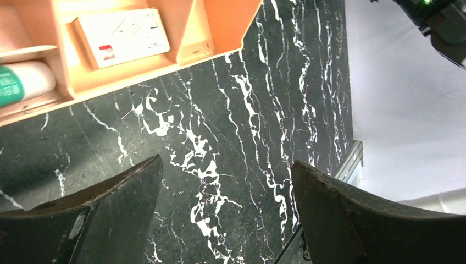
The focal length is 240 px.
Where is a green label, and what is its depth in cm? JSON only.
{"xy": [12, 89], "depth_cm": 11.9}
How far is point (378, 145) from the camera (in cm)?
68.5
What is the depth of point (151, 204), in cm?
13.3
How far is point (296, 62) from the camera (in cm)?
40.1
